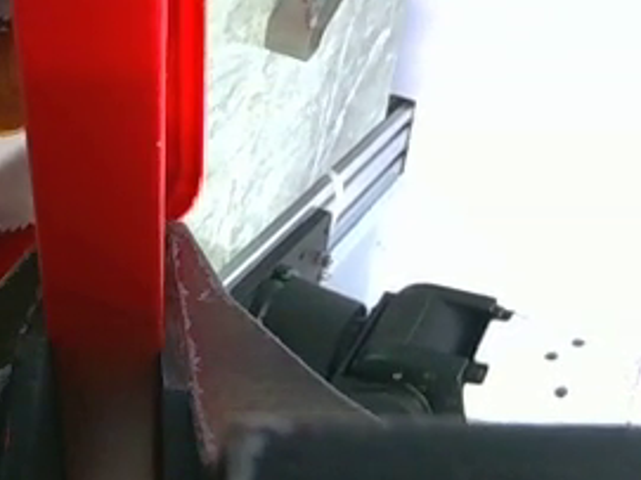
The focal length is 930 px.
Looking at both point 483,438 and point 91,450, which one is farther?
point 91,450

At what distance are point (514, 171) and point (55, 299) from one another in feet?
2.456

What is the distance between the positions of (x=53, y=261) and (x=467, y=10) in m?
0.714

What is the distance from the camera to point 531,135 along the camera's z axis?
0.791 meters

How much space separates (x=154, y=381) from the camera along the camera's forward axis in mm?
98

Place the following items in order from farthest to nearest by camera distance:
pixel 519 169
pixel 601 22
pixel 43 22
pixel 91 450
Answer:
pixel 519 169 → pixel 601 22 → pixel 91 450 → pixel 43 22

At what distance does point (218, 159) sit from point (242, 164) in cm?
3.6

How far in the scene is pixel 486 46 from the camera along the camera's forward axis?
0.768m

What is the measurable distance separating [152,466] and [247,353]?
0.078ft

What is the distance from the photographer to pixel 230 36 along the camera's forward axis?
0.452 meters

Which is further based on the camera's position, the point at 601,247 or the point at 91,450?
the point at 601,247

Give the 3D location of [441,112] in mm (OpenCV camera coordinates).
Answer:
(101, -110, 813)

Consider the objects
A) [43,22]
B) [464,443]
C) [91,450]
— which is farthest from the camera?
[91,450]

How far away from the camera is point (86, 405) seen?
10.0 centimetres

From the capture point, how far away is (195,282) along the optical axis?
0.370 ft

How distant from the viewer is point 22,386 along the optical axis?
8.2 centimetres

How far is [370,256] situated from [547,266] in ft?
0.487

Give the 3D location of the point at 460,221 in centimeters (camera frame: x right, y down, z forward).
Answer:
(12.1, -1.9, 85.6)

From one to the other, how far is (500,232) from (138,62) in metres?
0.789

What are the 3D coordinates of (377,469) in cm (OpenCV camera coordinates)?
(0.2, 0.8, 3.4)

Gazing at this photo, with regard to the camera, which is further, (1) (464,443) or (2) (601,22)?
(2) (601,22)

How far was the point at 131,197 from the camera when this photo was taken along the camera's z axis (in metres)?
0.082

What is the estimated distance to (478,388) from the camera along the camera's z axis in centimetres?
54.1
